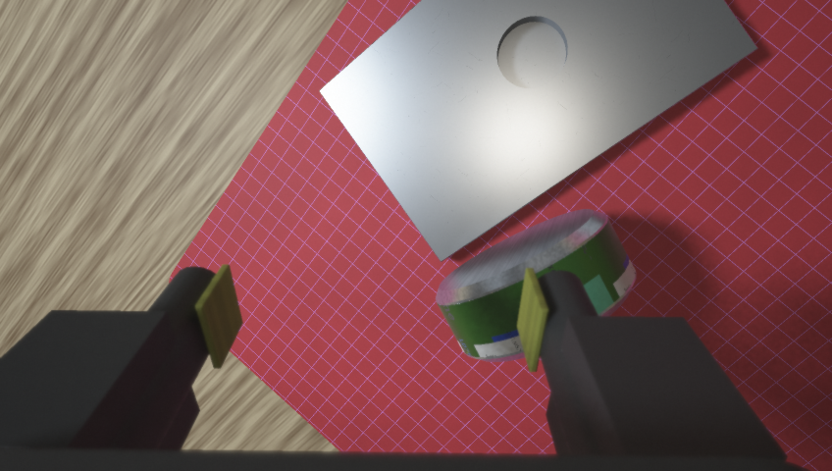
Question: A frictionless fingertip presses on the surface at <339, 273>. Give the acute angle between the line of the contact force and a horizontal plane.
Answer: about 90 deg

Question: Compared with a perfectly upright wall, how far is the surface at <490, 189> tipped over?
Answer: about 90 deg

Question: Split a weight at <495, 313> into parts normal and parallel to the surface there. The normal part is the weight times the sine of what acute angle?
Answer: about 74 deg

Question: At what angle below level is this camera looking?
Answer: about 74 deg

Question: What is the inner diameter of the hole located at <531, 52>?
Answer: about 33 mm

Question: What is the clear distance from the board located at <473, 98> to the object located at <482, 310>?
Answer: about 7 mm

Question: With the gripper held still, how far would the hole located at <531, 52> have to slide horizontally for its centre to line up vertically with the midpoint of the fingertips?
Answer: about 93 mm

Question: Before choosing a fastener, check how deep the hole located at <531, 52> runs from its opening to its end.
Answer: about 10 mm

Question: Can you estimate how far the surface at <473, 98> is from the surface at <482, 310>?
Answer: about 112 mm

